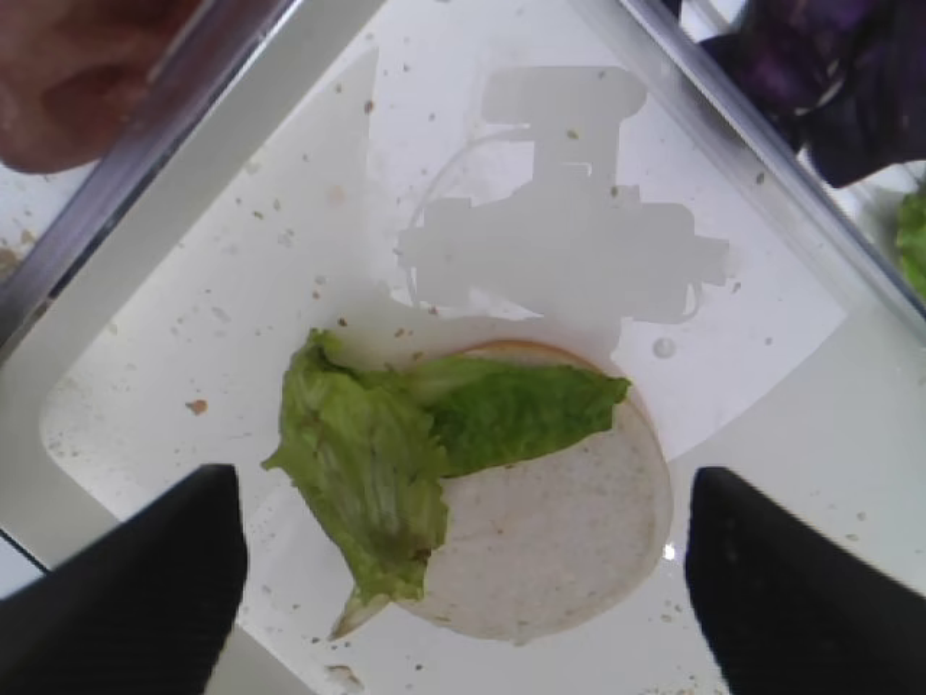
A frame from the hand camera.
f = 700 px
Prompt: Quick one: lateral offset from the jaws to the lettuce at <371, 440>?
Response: Left 0.023 metres

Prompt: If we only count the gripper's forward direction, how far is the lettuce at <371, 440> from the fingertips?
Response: About 0.053 metres

